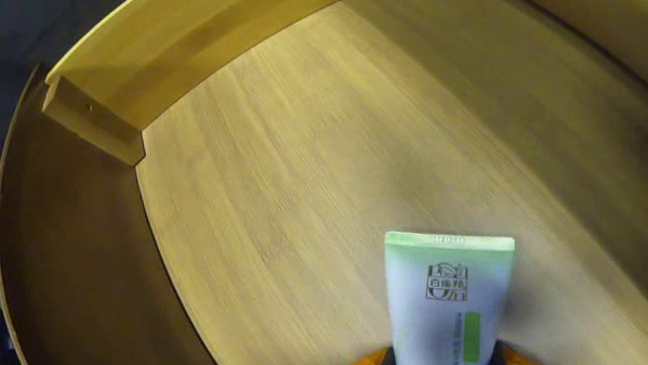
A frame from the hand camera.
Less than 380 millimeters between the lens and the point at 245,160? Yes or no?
Yes
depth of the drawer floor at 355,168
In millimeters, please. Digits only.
183
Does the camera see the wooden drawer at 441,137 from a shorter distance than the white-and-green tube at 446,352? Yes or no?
No
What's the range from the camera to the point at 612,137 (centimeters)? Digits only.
13.6
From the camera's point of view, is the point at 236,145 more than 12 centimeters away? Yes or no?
Yes
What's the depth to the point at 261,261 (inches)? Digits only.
7.3
